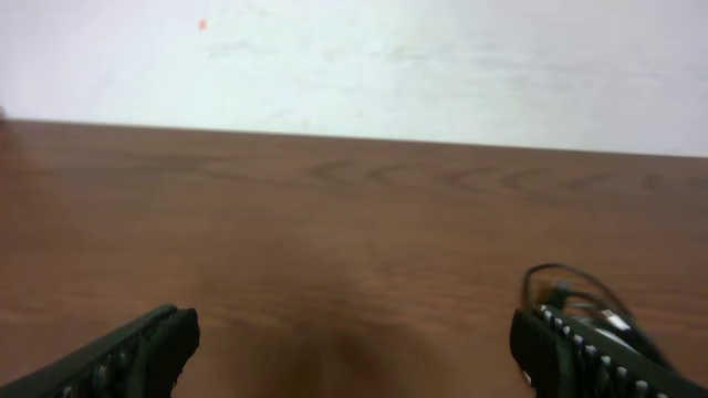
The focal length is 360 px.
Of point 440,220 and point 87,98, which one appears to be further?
point 87,98

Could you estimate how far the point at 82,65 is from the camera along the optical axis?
53.3 centimetres

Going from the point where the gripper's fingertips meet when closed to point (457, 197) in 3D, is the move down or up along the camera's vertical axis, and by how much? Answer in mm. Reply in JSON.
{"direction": "up", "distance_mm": 37}

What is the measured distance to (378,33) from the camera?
0.506 metres

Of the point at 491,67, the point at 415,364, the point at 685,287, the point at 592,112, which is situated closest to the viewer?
the point at 415,364

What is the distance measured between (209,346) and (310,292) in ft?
0.347

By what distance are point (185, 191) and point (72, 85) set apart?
0.918 ft

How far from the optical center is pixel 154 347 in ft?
0.245

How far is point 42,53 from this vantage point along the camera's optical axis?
20.55 inches

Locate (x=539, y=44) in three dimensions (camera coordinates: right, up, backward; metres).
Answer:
(0.265, 0.225, -0.518)

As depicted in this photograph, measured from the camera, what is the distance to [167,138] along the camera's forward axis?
0.571 m

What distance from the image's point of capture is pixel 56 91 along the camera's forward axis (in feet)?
1.827

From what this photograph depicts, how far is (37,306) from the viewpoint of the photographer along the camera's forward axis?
0.341 m

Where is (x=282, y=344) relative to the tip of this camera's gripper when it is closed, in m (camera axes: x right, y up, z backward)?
(-0.067, -0.100, -0.236)

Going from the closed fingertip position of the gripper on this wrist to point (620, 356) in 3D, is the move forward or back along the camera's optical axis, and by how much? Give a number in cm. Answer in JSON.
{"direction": "back", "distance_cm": 2.9}

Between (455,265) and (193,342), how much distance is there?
36.1 centimetres

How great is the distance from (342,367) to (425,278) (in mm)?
136

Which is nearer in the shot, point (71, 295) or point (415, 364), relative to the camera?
point (415, 364)

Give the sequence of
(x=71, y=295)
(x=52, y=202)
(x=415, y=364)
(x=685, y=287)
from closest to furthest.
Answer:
(x=415, y=364) < (x=71, y=295) < (x=685, y=287) < (x=52, y=202)

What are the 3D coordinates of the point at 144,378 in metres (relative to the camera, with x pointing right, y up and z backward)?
(-0.043, -0.037, -0.072)

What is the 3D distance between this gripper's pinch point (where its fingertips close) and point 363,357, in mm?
257

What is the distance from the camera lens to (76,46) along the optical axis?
516 millimetres

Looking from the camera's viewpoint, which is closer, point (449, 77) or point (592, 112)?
point (449, 77)

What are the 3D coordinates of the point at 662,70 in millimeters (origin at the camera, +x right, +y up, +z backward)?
(468, 198, -545)

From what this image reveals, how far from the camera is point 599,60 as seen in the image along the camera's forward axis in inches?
21.00

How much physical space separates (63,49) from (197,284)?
0.429 metres

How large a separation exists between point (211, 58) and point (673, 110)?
2.434 ft
